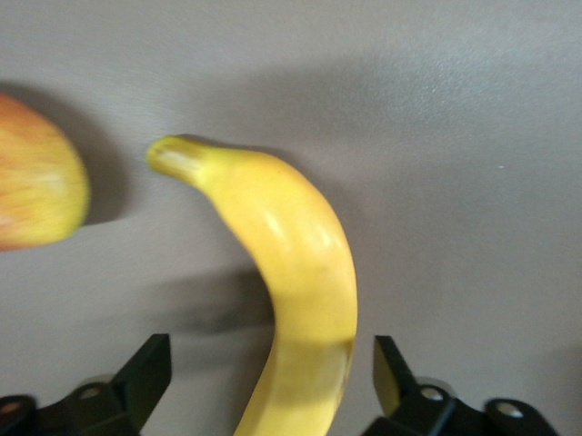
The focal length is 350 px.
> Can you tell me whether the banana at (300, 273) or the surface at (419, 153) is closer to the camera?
banana at (300, 273)
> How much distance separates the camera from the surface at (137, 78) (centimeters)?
14.6
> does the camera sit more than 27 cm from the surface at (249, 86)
No.
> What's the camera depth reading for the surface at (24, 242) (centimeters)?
12.3
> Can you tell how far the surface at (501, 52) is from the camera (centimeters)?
15.7
